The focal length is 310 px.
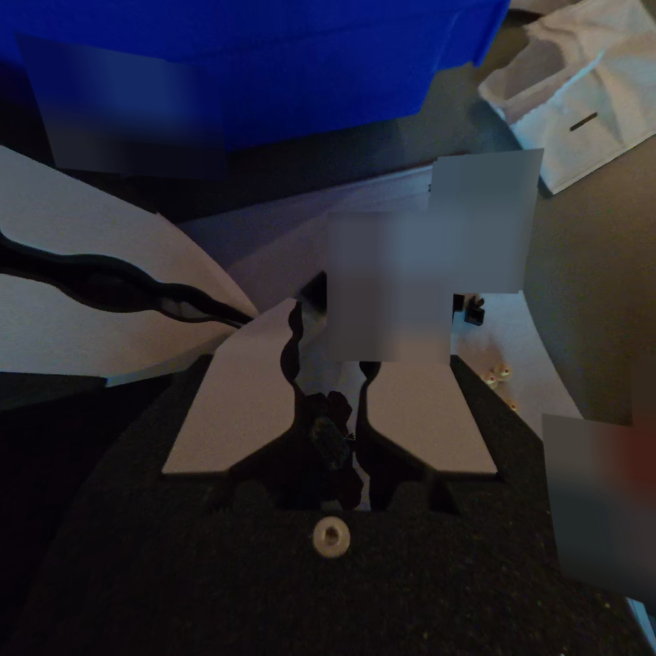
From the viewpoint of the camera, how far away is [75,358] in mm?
92

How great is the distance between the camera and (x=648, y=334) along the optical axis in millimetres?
149

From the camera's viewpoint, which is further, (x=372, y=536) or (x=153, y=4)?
(x=153, y=4)

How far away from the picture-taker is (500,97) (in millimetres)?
168

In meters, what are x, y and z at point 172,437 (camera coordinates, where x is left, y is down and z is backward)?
(0.035, 0.025, -0.070)

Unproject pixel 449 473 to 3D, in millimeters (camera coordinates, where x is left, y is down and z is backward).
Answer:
(-25, 30, -62)

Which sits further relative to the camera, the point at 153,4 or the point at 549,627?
the point at 153,4

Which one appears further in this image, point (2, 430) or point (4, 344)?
point (2, 430)

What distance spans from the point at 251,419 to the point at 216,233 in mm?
119

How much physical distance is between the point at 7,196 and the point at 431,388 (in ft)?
0.419

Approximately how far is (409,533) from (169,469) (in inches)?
1.89

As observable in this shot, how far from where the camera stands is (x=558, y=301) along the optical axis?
6.01 inches

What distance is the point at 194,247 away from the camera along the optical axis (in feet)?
0.388

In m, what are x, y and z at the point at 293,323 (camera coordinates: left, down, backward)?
(0.012, -0.002, -0.110)

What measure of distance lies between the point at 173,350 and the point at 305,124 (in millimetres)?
123

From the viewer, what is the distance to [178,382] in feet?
0.278

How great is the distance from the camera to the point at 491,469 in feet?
0.206

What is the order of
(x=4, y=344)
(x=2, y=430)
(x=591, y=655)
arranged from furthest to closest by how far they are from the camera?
1. (x=2, y=430)
2. (x=4, y=344)
3. (x=591, y=655)

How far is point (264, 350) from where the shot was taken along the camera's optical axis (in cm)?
9.5

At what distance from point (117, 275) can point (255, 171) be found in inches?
3.70

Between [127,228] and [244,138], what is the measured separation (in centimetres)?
8.1

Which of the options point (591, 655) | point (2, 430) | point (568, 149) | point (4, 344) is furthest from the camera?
point (568, 149)

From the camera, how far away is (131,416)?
0.141 metres
